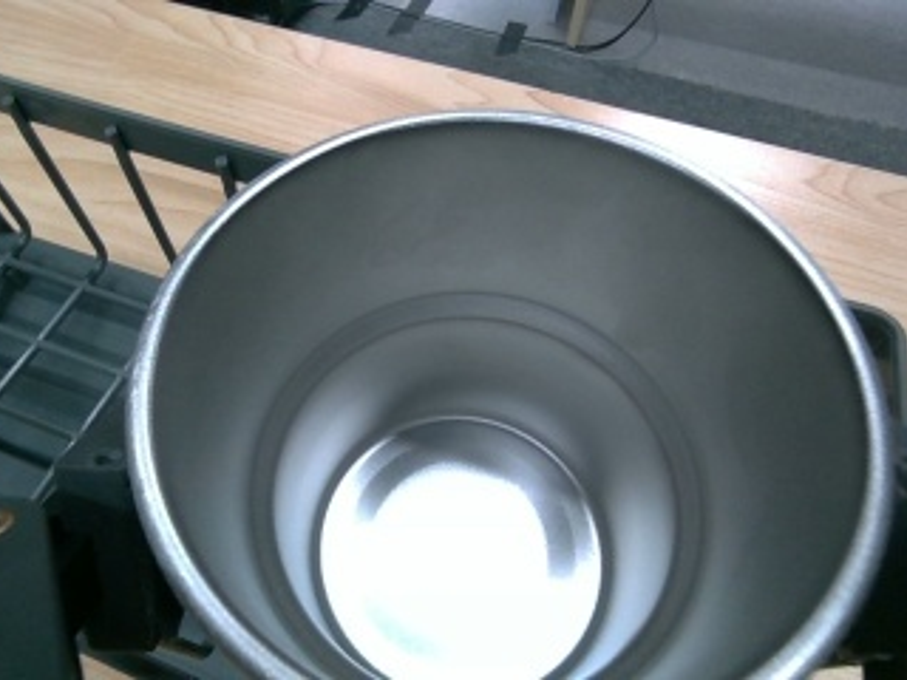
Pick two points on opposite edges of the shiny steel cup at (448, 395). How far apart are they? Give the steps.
Real size ≈ 6.6 cm
Endpoints: (131, 395), (880, 395)
Apparent size = 880 − 131 = 749 px
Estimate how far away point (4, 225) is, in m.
0.19
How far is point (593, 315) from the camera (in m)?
0.09
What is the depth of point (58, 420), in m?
0.17
